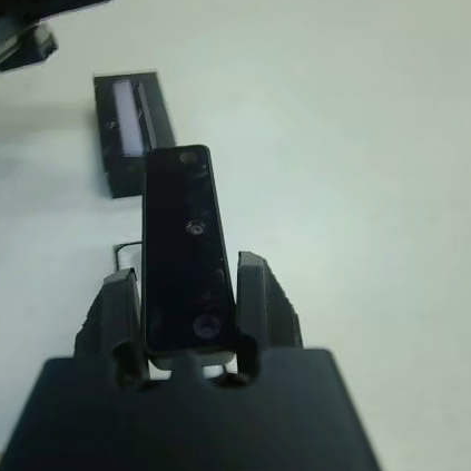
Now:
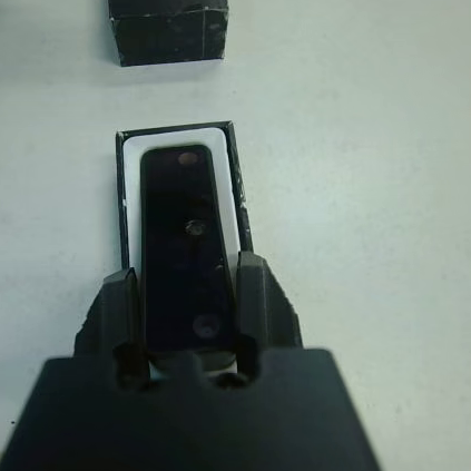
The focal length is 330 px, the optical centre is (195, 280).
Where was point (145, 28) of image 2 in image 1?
[128, 176]
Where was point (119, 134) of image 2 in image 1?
[114, 246]
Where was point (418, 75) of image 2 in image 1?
[317, 189]
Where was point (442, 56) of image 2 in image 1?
[333, 175]
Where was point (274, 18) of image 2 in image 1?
[215, 161]
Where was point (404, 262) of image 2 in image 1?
[325, 317]
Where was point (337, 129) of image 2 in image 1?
[266, 230]
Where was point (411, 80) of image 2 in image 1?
[313, 194]
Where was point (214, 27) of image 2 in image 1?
hidden
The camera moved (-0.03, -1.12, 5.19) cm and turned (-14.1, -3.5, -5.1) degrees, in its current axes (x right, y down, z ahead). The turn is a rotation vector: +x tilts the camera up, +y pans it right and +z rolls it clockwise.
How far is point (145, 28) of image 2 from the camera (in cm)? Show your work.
Same point in image 1: (128, 176)
Lens distortion: small
With the camera's turn undone = (128, 176) rotated by (14.1, 3.5, 5.1) degrees = (156, 73)
Disparity in y = 73 − 28 = 45 px
Pixels from centre = 73 − 280 = -207 px
Depth = (focal length × move down − pixels from centre × move ahead) ÷ disparity = (330 × (-1.12) − (-207) × 5.19) ÷ 45 = (-369.6 − (-1074.33)) ÷ 45 = 704.73 ÷ 45 = 15.7 cm
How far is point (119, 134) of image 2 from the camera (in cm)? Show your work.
Same point in image 1: (114, 246)
Lens distortion: small
With the camera's turn undone = (114, 246) rotated by (14.1, 3.5, 5.1) degrees = (138, 154)
Disparity in y = 154 − 134 = 20 px
Pixels from centre = 154 − 280 = -126 px
Depth = (focal length × move down − pixels from centre × move ahead) ÷ disparity = (330 × (-1.12) − (-126) × 5.19) ÷ 20 = (-369.6 − (-653.94)) ÷ 20 = 284.34 ÷ 20 = 14.2 cm
